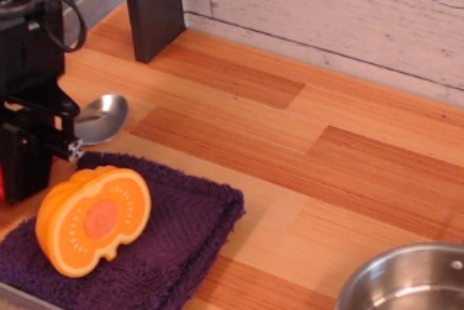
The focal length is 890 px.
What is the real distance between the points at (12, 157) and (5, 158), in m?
0.006
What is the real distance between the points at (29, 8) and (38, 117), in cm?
5.6
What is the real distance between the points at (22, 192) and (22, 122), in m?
0.040
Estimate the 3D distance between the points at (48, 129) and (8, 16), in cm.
6.1
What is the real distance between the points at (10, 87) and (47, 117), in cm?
2.4
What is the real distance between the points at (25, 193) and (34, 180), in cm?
1.2
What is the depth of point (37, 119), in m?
0.458
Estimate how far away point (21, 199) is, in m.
0.478
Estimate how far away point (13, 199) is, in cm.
47.8
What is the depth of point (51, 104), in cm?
44.6
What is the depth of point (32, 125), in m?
0.457
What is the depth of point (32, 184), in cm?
48.7
